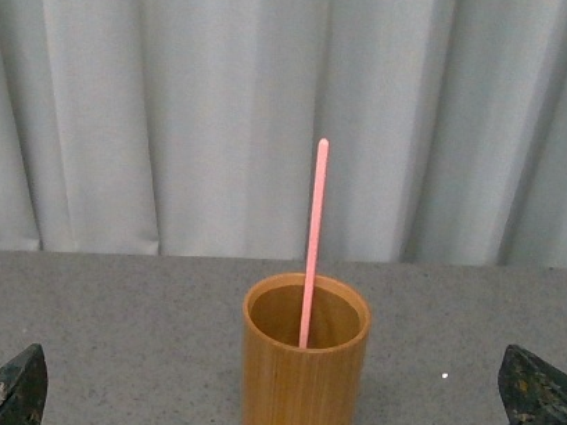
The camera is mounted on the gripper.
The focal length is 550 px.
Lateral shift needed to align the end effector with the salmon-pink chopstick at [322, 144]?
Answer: 6.4 centimeters to the right
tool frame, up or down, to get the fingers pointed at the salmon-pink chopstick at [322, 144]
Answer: down
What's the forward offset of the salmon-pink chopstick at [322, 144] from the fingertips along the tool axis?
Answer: ~28.4 centimeters
